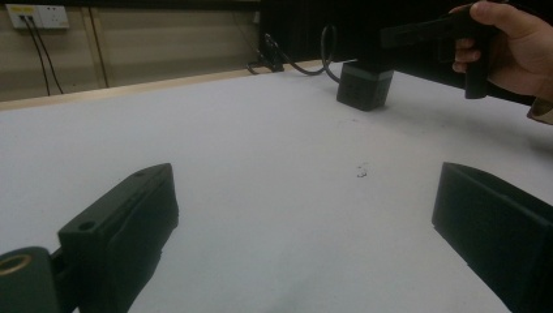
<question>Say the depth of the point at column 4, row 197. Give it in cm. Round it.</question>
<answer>around 20 centimetres</answer>
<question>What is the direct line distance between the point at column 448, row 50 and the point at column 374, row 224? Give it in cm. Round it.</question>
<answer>around 27 centimetres</answer>
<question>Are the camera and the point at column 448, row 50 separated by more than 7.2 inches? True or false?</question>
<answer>true</answer>
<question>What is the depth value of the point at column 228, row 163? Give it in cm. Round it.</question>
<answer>around 27 centimetres</answer>
